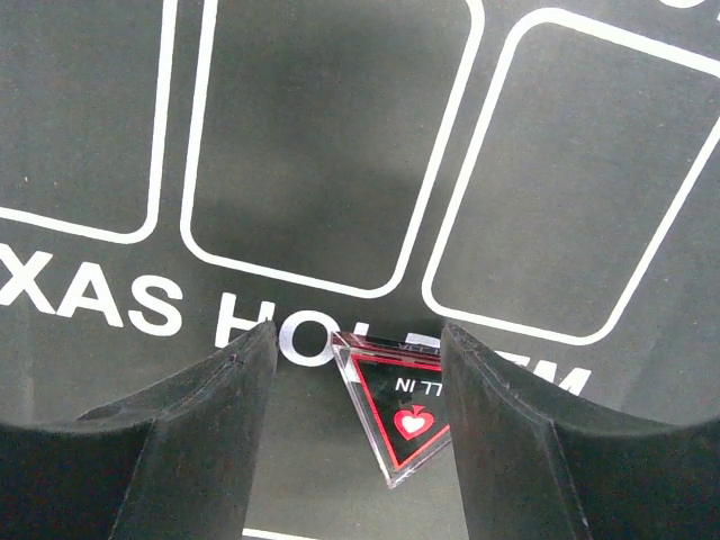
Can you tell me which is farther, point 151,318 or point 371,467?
point 371,467

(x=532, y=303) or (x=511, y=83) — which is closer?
(x=511, y=83)

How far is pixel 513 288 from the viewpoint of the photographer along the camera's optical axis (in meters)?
0.149

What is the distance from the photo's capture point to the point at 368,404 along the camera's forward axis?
0.513 feet

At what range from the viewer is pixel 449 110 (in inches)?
4.91

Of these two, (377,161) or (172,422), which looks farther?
(377,161)

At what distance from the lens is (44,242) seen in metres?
0.137

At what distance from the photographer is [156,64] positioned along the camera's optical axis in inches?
4.63

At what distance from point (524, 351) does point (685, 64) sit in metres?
0.099

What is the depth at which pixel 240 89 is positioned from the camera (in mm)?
121

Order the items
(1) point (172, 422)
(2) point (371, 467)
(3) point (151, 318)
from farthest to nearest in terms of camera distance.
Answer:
(2) point (371, 467)
(3) point (151, 318)
(1) point (172, 422)

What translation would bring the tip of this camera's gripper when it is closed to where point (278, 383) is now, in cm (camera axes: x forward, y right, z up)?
(1.2, -2.9, -2.0)

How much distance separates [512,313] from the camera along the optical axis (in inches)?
6.00

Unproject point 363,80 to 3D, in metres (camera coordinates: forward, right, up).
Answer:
(0.121, 0.001, 0.053)

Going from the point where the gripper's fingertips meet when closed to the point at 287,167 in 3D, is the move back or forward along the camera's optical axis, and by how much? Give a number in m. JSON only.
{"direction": "back", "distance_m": 0.019}

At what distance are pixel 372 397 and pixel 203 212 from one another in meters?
0.084

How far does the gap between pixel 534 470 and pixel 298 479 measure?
0.136 meters

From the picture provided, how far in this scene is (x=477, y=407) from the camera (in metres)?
0.101

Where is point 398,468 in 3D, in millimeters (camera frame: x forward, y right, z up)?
(165, 14, -73)

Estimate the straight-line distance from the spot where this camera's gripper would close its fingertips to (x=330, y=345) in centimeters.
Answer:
1.2

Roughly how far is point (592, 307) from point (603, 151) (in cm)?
5.4

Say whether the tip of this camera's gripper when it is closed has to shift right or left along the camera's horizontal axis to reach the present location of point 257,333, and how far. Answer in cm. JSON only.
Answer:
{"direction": "left", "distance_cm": 2.9}

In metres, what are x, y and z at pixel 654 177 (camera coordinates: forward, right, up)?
(0.135, 0.091, 0.030)

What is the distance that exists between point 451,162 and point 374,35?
4.1cm

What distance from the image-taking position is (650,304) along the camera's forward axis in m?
0.153

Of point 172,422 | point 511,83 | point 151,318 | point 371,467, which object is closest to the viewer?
point 172,422

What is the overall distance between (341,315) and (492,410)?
0.070m
